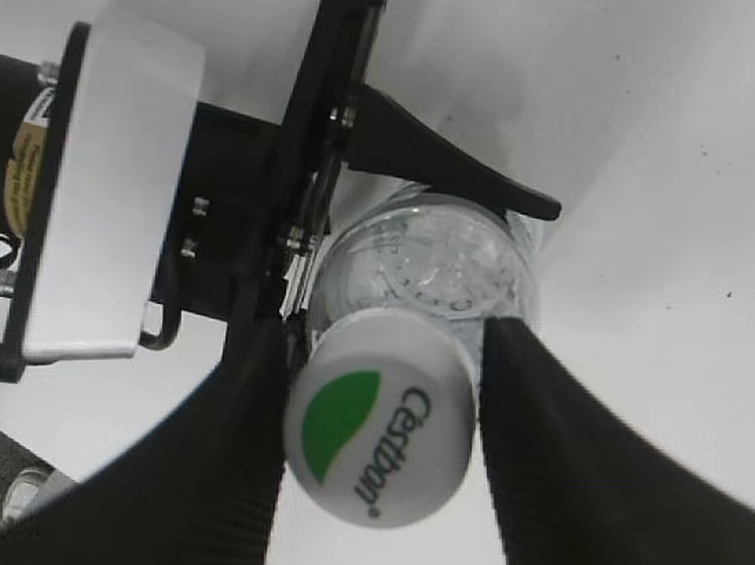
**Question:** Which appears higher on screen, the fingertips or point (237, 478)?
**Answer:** the fingertips

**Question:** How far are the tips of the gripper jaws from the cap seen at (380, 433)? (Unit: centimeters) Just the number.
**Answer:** 1.2

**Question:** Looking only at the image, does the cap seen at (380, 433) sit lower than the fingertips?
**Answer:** yes

